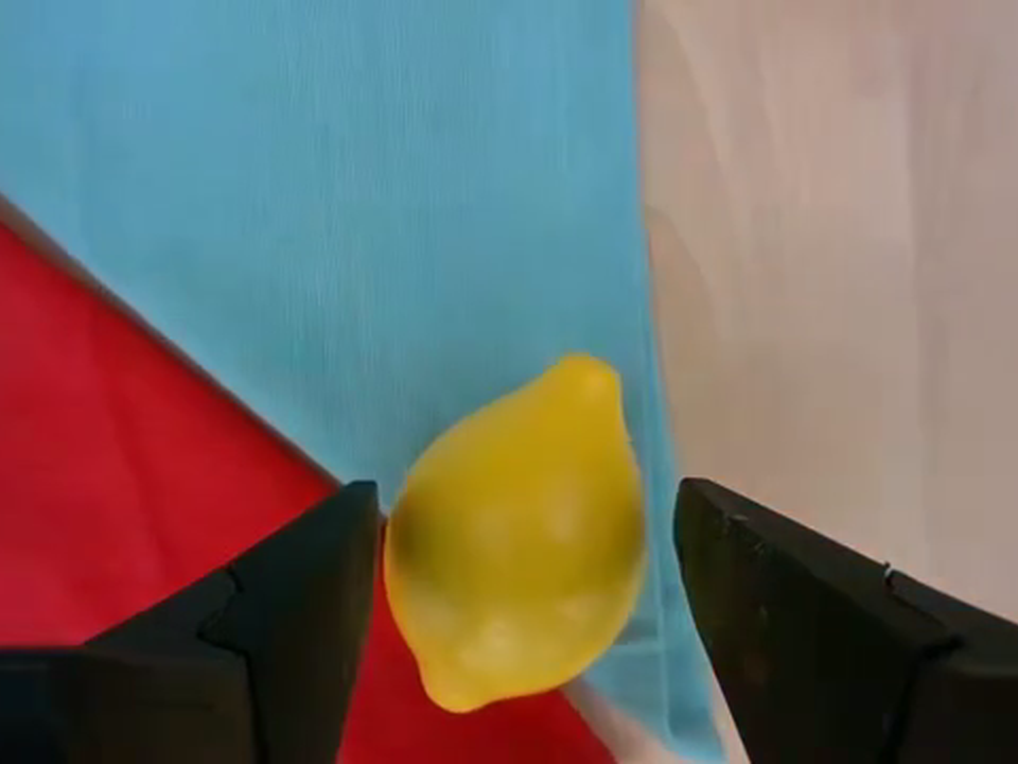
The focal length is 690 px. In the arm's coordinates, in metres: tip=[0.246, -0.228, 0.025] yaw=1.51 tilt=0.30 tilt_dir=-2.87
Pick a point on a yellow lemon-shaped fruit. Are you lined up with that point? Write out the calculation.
Yellow lemon-shaped fruit: at (514, 531)
Spot straight below the gripper: (511, 510)
Gap right in the image ≈ 0.001 m
Gap up in the image ≈ -0.001 m
Image right, in the arm's axes = (cos(yaw), sin(yaw)) = (cos(1.51), sin(1.51)) = (0.061, 0.998)
Image up, in the arm's axes = (-sin(yaw), cos(yaw)) = (-0.998, 0.061)
Move = gap right * image right + gap up * image up = 0.001 * (0.061, 0.998) + (-0.001) * (-0.998, 0.061) = (0.001, 0.001) m
New position = tip + move = (0.246, -0.228) + (0.001, 0.001) = (0.247, -0.227) m
Length of the move = sqrt(0.001^2 + 0.001^2) = 0.001 m
Lined up (within 0.02 m)? 0.001 < 0.02, so yes
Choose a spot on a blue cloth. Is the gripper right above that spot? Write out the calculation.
Blue cloth: at (329, 172)
Spot straight below the gripper: (511, 510)
Gap right in the image ≈ -0.035 m
Gap up in the image ≈ 0.060 m
Image right, in the arm's axes = (cos(yaw), sin(yaw)) = (cos(1.51), sin(1.51)) = (0.061, 0.998)
Image up, in the arm's axes = (-sin(yaw), cos(yaw)) = (-0.998, 0.061)
Move = gap right * image right + gap up * image up = -0.035 * (0.061, 0.998) + 0.060 * (-0.998, 0.061) = (-0.062, -0.031) m
New position = tip + move = (0.246, -0.228) + (-0.062, -0.031) = (0.184, -0.259) m
Length of the move = sqrt((-0.062)^2 + (-0.031)^2) = 0.069 m
Lined up (within 0.02 m)? 0.069 >= 0.02, so no
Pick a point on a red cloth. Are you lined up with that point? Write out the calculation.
Red cloth: at (20, 476)
Spot straight below the gripper: (511, 510)
Gap right in the image ≈ -0.106 m
Gap up in the image ≈ -0.001 m
Image right, in the arm's axes = (cos(yaw), sin(yaw)) = (cos(1.51), sin(1.51)) = (0.061, 0.998)
Image up, in the arm's axes = (-sin(yaw), cos(yaw)) = (-0.998, 0.061)
Move = gap right * image right + gap up * image up = -0.106 * (0.061, 0.998) + (-0.001) * (-0.998, 0.061) = (-0.005, -0.106) m
New position = tip + move = (0.246, -0.228) + (-0.005, -0.106) = (0.241, -0.334) m
Length of the move = sqrt((-0.005)^2 + (-0.106)^2) = 0.106 m
Lined up (within 0.02 m)? 0.106 >= 0.02, so no
